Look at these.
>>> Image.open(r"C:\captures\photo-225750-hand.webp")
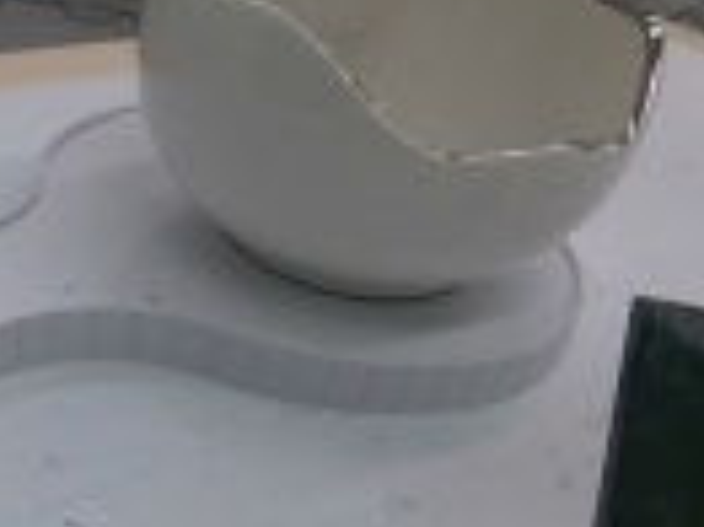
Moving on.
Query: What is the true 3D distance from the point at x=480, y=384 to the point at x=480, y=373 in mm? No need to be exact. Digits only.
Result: 3
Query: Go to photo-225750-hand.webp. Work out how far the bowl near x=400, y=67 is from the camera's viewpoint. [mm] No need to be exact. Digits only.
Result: 391
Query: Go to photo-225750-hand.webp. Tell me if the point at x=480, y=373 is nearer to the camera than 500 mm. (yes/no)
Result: Yes.
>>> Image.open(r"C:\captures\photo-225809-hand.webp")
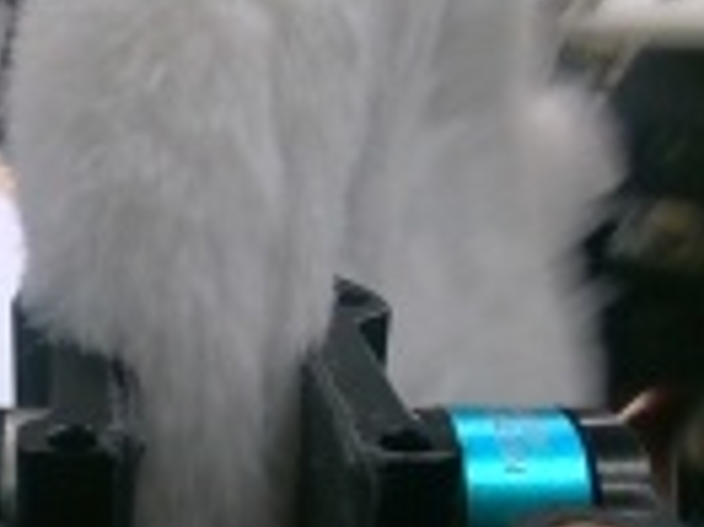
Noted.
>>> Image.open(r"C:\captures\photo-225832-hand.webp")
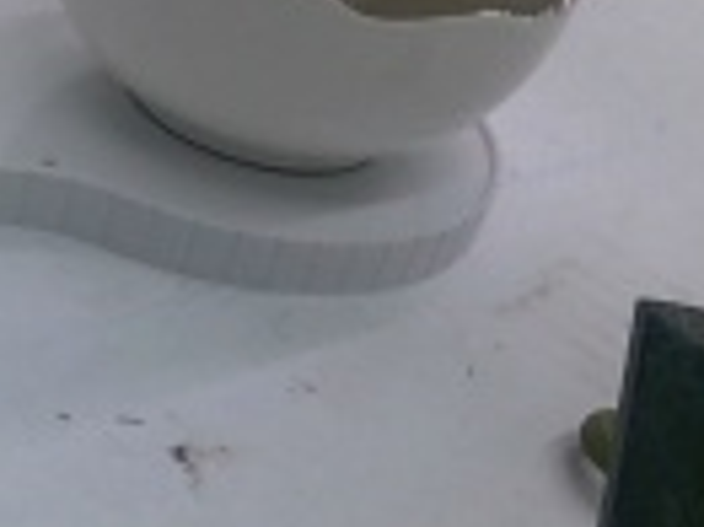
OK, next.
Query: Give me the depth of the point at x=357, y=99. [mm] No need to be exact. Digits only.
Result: 276
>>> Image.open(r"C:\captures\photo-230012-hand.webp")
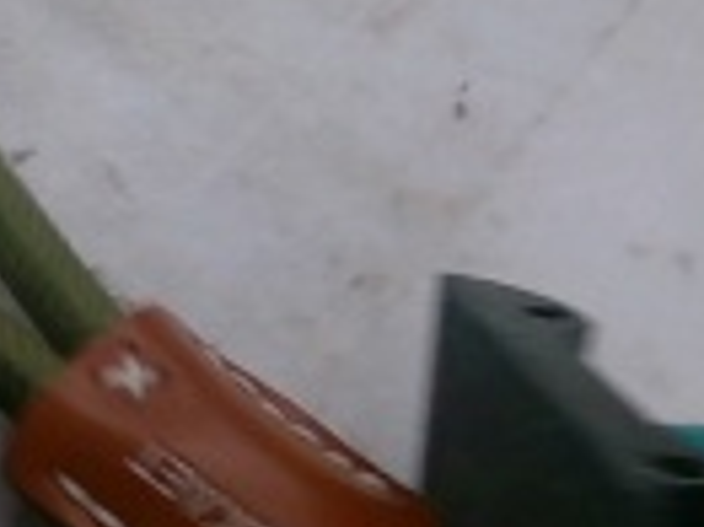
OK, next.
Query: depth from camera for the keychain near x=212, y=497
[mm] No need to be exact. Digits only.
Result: 86
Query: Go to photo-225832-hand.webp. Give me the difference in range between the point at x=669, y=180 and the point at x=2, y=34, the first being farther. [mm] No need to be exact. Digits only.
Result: 103
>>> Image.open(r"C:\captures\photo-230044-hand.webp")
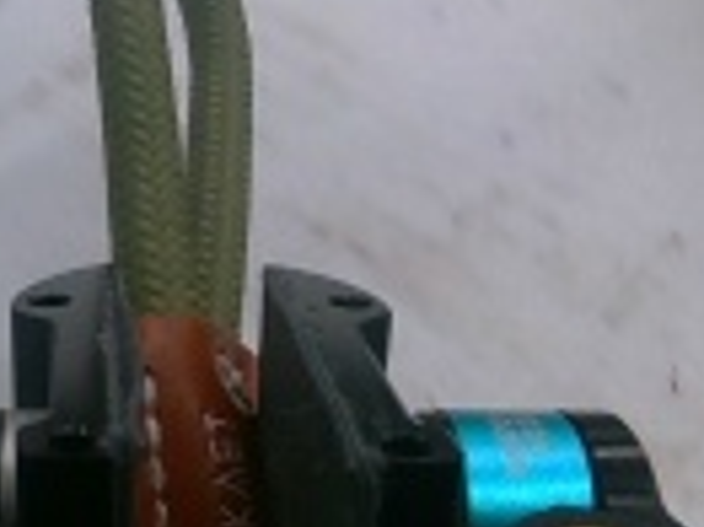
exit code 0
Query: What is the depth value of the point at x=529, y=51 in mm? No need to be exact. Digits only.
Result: 254
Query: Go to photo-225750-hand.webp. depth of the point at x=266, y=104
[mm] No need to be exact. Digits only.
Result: 282
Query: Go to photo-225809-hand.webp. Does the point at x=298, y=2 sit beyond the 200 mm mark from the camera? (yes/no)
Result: No.
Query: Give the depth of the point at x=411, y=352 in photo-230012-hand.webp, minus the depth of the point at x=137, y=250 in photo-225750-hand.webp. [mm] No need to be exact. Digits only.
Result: -203
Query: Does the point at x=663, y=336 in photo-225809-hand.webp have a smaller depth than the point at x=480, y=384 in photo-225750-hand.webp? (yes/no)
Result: Yes.
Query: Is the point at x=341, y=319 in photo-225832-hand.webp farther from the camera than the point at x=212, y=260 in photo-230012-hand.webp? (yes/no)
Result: Yes.
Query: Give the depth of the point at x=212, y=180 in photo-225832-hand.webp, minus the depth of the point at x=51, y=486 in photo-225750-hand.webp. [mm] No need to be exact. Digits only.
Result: 46
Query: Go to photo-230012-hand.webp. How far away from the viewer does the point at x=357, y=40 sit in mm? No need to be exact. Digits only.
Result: 144
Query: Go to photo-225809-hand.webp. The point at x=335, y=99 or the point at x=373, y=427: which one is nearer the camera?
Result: point at x=373, y=427
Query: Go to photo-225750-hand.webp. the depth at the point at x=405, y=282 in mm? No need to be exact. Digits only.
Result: 315
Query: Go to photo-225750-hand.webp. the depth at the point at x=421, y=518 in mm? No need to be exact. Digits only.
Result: 276
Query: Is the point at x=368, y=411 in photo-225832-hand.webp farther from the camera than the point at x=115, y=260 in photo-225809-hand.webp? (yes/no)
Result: Yes.
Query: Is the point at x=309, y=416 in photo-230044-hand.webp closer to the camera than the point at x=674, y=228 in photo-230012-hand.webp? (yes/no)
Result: Yes.
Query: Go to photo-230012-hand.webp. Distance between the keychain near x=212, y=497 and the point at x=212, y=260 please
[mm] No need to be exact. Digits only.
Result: 41
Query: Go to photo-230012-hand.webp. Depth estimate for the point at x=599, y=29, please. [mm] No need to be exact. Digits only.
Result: 152
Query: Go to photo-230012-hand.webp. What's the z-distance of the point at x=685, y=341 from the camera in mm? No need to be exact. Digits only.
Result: 130
